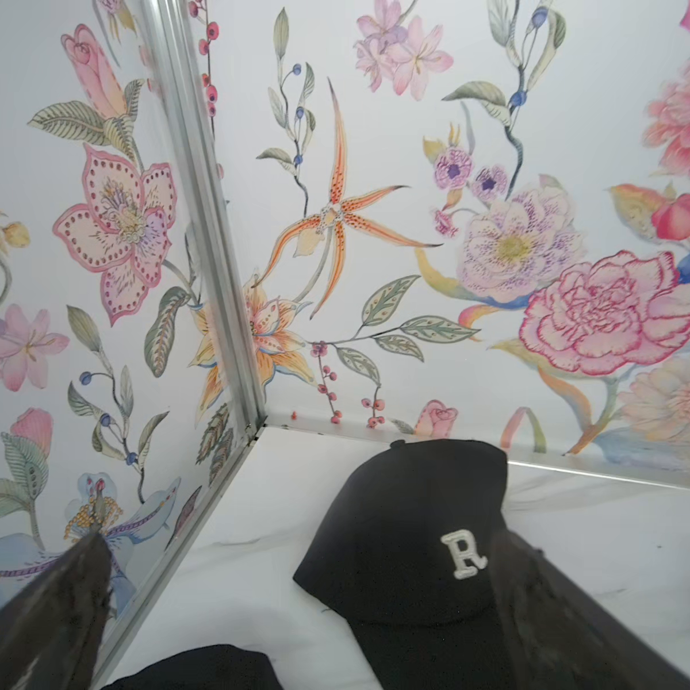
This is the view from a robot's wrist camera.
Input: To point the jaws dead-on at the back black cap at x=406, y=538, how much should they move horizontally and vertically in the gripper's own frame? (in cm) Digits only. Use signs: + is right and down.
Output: (8.6, 19.6)
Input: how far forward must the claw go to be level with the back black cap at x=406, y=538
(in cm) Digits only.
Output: 15.3
